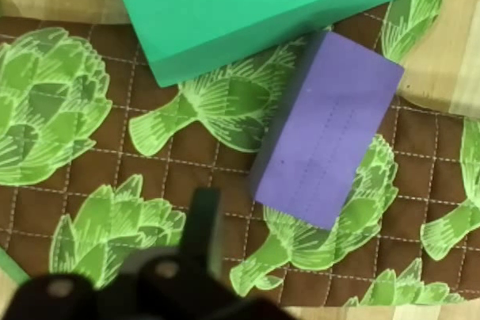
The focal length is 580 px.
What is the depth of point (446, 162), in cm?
28.5
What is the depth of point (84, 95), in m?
0.26
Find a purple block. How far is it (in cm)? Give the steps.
Location: (344, 85)
Opposite edges: (284, 212), (361, 46)
Apparent span = √((361 − 284)² + (212 − 46)²) = 183 px
Actual span ≈ 7.6 cm
Depth = focal length × actual span / apparent span = 580 × 7.6 / 183 = 24.1 cm
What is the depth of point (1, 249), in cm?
26.9
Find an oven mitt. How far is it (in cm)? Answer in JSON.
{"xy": [66, 152], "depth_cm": 26.5}
